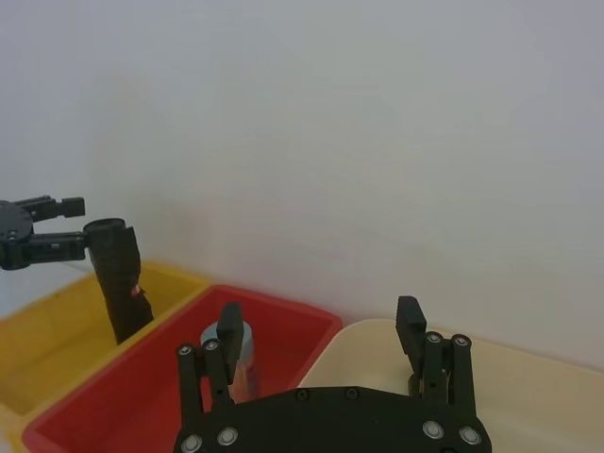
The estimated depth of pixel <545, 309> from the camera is 331 mm.
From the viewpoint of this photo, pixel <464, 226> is 339 mm away.
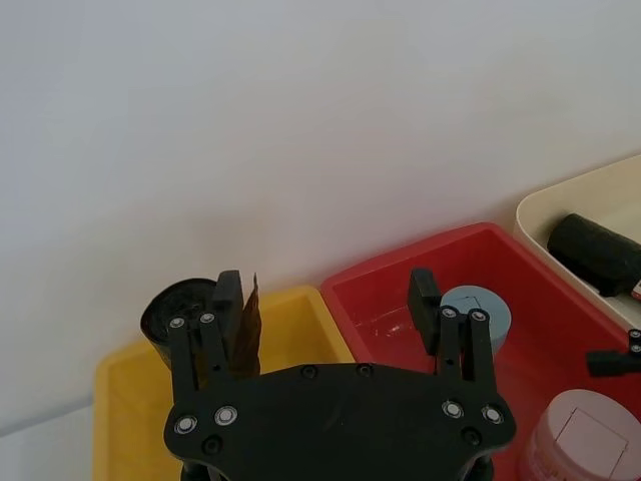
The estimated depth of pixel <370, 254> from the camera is 384 mm.
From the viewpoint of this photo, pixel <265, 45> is 238 mm away.
